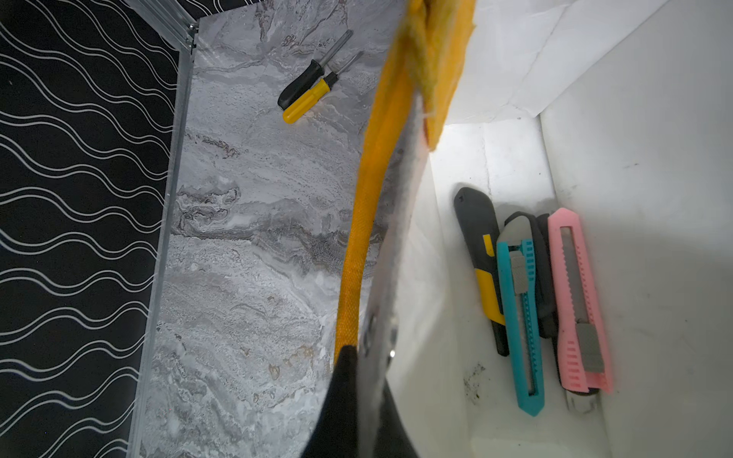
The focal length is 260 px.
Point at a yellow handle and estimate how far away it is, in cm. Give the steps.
Pixel: (304, 104)
Edges: (284, 120), (326, 83)
Apparent size = sqrt((326 - 284)**2 + (120 - 83)**2) = 56 px
Physical size ~ 7.4 cm
Depth = focal length * physical size / apparent size = 260 * 7.4 / 56 = 34.4 cm
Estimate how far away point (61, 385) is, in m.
0.297
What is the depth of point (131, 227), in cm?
37.3
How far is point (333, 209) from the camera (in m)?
0.322
